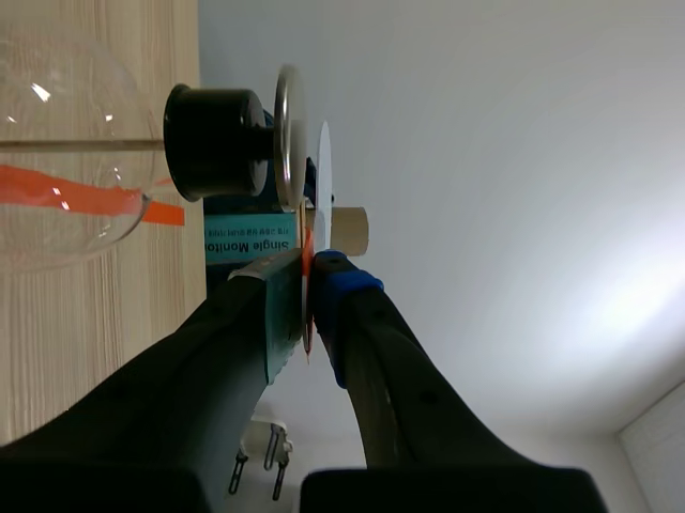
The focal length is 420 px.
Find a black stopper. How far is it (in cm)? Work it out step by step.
Position in the image: (217, 136)
Opposite edges: (218, 90), (218, 195)
Span in pixels = 195 - 90 = 105 px
Actual span ≈ 3.4 cm
Distance from the camera = focal length × actual span / span in pixels = 420 × 3.4 / 105 = 13.6 cm
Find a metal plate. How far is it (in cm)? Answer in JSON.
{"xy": [289, 109], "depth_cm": 12.5}
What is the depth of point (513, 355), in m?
1.684
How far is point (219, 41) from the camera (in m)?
0.806
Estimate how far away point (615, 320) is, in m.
1.501
